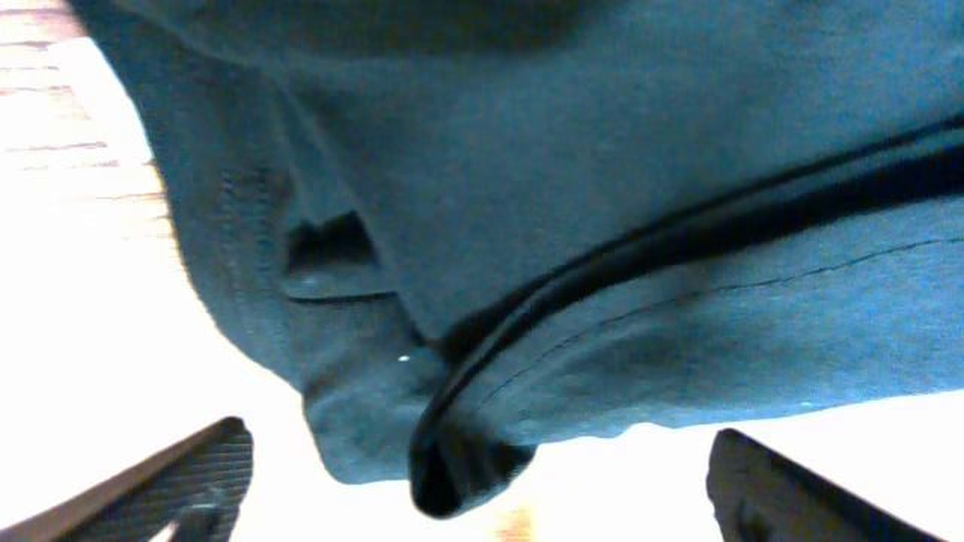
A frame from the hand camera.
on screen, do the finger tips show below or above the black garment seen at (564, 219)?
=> below
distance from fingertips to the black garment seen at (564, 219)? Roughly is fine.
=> about 2 in
